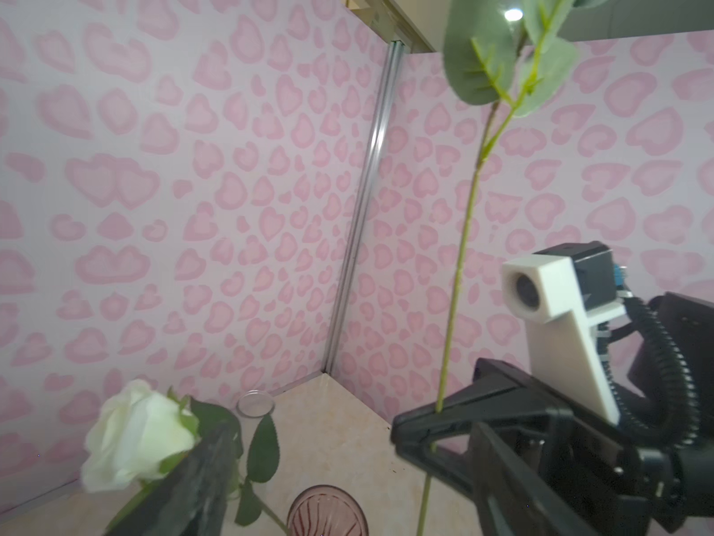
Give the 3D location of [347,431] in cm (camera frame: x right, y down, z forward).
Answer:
(-2.6, 39.8, 78.1)

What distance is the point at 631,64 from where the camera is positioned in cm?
56.9

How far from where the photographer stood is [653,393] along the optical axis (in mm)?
182

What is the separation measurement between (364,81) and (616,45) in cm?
52.2

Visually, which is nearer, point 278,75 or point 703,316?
point 703,316

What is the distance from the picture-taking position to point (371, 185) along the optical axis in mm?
893

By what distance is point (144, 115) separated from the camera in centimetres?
46.9

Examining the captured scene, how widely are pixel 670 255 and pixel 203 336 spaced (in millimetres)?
924

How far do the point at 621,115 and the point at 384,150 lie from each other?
1.697 feet

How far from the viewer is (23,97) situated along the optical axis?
0.368 meters

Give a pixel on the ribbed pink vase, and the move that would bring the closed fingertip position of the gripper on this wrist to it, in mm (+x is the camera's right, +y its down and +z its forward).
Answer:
[327,512], offset (-35, 246, 294)

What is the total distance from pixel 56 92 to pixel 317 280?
2.068 ft

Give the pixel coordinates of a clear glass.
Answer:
(255,403)

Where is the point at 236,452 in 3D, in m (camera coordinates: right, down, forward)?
(-0.113, 0.162, 0.278)

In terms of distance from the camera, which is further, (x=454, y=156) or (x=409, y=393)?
(x=409, y=393)

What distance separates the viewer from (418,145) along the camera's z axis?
32.21 inches

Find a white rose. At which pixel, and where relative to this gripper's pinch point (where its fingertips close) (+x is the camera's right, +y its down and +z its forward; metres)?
[135, 436], offset (-0.123, 0.039, 0.074)

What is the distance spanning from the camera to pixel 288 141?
2.238 feet

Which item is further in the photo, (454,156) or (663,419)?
(454,156)

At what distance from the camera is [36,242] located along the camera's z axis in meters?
0.412
